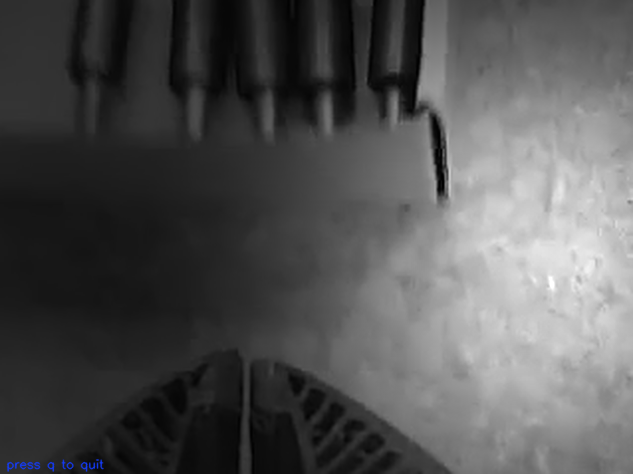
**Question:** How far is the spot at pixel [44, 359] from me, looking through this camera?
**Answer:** Roughly 0.267 metres

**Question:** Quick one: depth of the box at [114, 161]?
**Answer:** Roughly 0.242 metres

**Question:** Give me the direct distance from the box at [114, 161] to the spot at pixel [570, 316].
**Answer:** Roughly 0.130 metres

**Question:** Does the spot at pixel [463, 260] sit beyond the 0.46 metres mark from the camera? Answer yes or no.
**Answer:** No

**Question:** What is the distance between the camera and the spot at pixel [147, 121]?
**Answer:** Roughly 0.283 metres

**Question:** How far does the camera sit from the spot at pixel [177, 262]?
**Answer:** Roughly 0.269 metres

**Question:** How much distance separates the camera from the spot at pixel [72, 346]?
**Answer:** Roughly 0.267 metres

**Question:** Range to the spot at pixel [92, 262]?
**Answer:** Roughly 0.274 metres

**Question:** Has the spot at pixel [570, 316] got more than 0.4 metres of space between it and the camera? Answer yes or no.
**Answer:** No

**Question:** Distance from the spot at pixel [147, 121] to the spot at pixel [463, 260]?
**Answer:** Roughly 0.108 metres

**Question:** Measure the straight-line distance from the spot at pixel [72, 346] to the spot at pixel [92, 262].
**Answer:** Roughly 0.025 metres

